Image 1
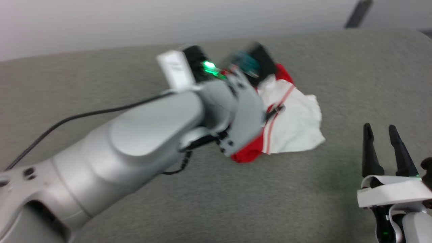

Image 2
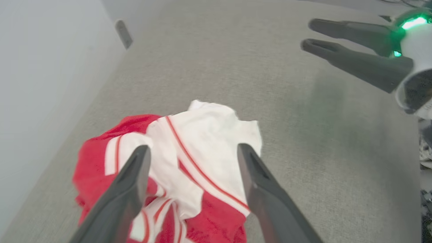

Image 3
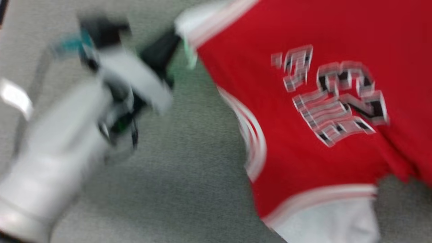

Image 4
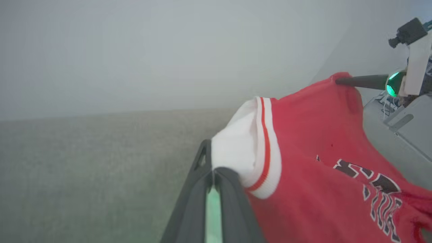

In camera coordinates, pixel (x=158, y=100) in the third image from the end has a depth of 14 inches.
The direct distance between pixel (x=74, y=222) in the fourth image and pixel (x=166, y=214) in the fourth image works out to 3 inches.
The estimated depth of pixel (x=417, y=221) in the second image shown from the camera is 11 inches.
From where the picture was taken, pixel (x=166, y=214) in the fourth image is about 7 inches away.
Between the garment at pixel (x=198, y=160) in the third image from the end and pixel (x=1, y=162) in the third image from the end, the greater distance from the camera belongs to pixel (x=1, y=162) in the third image from the end.
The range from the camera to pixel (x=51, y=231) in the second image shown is 10 inches.
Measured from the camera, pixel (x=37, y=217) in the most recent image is 6 inches away.
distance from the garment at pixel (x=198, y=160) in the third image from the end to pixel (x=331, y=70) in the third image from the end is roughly 11 inches
